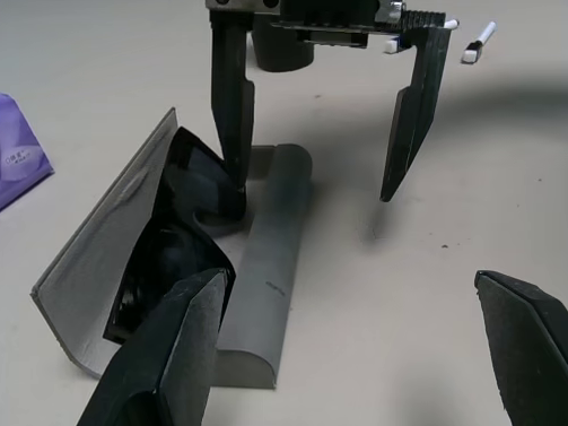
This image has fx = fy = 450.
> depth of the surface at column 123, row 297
185 mm
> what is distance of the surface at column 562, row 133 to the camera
293 mm
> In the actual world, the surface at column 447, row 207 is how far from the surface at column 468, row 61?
233 mm
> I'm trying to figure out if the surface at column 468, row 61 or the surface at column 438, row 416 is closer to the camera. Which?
the surface at column 438, row 416
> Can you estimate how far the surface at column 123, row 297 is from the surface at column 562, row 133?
291 mm
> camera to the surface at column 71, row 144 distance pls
383 mm
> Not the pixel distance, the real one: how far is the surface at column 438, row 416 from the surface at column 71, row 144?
351 mm
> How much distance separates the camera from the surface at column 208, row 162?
261 mm
